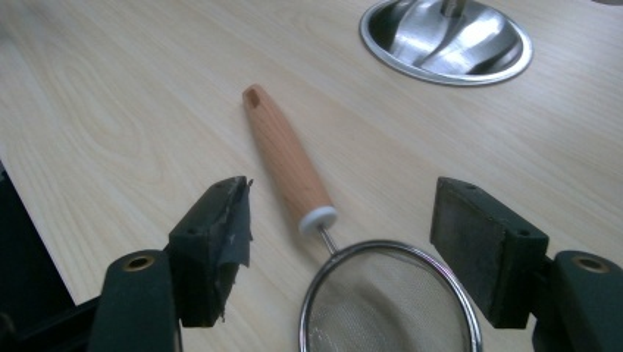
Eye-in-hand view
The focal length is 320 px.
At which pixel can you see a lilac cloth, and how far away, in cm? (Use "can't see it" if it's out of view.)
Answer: can't see it
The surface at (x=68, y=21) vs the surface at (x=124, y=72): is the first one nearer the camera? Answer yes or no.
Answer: No
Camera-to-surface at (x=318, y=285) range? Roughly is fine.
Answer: Around 15 centimeters.
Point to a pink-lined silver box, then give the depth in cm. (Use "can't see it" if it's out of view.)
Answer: can't see it
